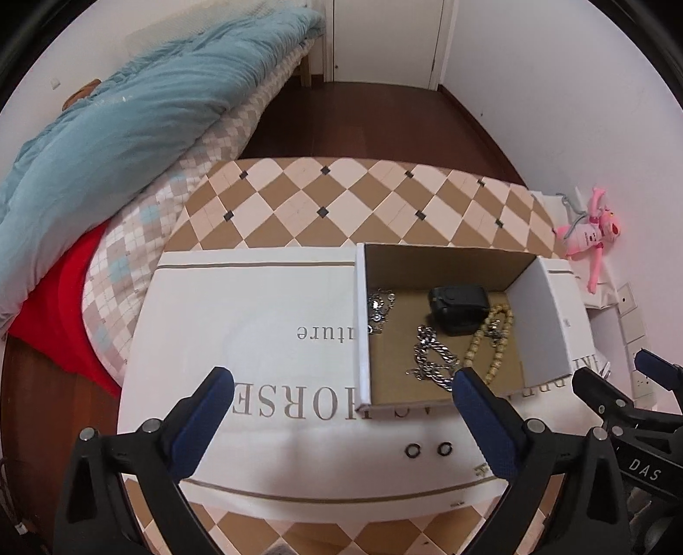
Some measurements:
Depth order question: does the spot at <409, 448> come after the spot at <531, 137> going away from the camera? no
Range to the spot at <435, 207>? Answer in cm. Roughly is fine. Digits only. 33
How far from the camera would you say the spot at <519, 109> is? Answer in cm. Roughly is fine. Digits only. 88
What distance separates the spot at <223, 439> from the spot at <510, 217>? Answer in cm. Roughly is fine. Digits only. 44
From the camera, how far is the spot at <193, 249>? Answer in cm. Roughly is fine. Digits only. 28
What's the depth of the spot at <223, 439> in this frame? Answer in cm. Roughly is fine. Digits only. 18
Range to the spot at <510, 217>? Answer in cm. Roughly is fine. Digits only. 33
